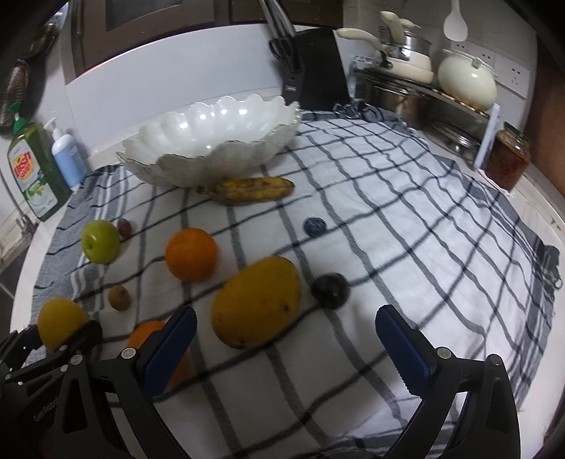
Input: Copying the photo's arrangement of the small reddish fruit at (124,226) and the spotted banana onto a shelf, which side would the spotted banana occupy, left or right?
Output: right
Input: Would the camera flash's light be stronger by the time it reached the yellow mango than at the knife block at (311,71)?
Output: yes
Input: To swap the places of the small reddish fruit at (124,226) and the yellow mango, which way in the image must the small reddish fruit at (124,226) move, left or right?
Output: right
Input: Advising a photographer using on-camera flash on two matching objects: which risks being overexposed, the knife block at (311,71) or the small reddish fruit at (124,226)?
Output: the small reddish fruit
Input: When rendering a z-buffer whose values increase with distance from the camera, which has the larger value, the small reddish fruit at (124,226) or the yellow mango?
Output: the small reddish fruit
